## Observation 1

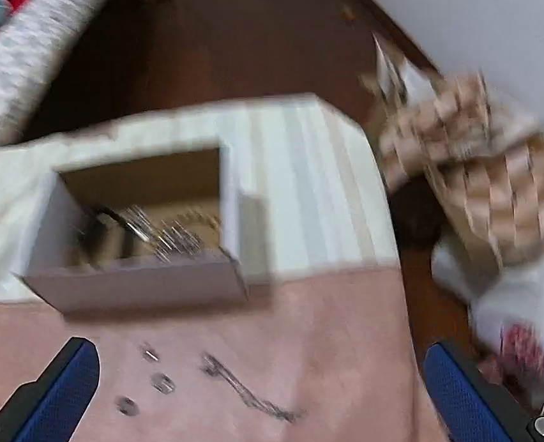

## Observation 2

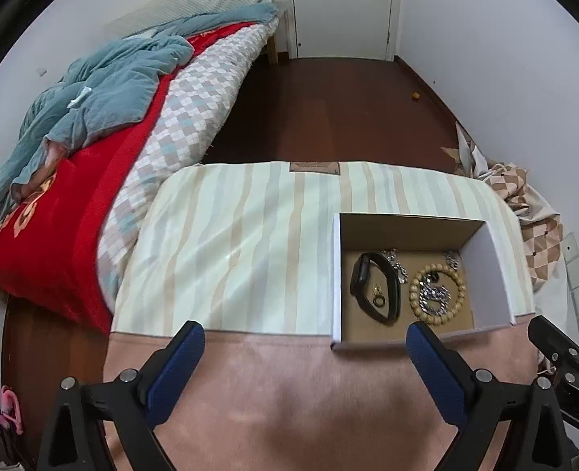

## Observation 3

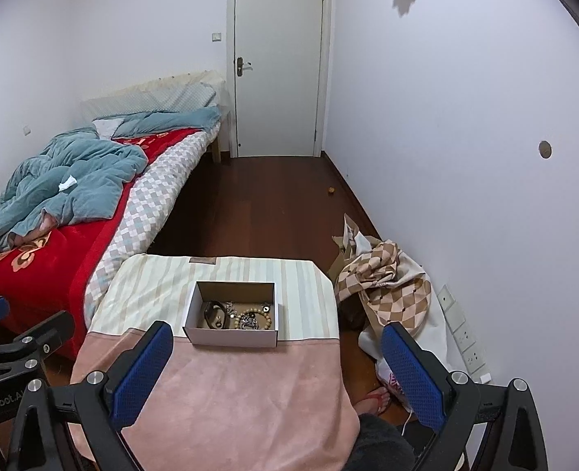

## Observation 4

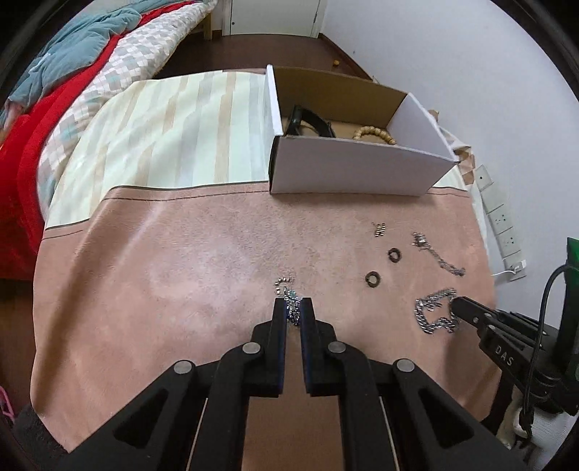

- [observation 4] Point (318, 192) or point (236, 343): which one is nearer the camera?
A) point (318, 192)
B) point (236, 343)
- B
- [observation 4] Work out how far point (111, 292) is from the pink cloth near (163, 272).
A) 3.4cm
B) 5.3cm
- B
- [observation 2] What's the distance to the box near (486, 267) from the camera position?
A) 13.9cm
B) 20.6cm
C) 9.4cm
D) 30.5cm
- B
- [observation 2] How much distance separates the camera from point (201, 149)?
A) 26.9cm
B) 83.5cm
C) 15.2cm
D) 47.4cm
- D
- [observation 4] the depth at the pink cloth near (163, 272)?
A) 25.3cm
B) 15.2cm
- B
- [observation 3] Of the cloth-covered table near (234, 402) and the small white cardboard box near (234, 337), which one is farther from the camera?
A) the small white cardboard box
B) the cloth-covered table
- A
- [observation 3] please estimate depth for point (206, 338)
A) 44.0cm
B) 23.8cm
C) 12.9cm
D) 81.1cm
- A
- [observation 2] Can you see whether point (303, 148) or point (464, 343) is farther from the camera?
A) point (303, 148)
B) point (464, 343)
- A
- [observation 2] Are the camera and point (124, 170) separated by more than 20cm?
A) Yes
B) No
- A
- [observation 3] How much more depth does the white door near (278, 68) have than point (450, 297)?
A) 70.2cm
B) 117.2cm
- B
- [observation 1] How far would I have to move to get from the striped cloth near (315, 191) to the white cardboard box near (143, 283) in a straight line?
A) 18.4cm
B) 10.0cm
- A
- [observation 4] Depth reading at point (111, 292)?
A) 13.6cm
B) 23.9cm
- A
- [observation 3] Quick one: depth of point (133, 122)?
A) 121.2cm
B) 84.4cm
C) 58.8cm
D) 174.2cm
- D
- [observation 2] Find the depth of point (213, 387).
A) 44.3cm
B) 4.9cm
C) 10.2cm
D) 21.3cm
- D
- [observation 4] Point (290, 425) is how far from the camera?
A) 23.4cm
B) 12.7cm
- B
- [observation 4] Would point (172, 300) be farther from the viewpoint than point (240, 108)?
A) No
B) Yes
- A
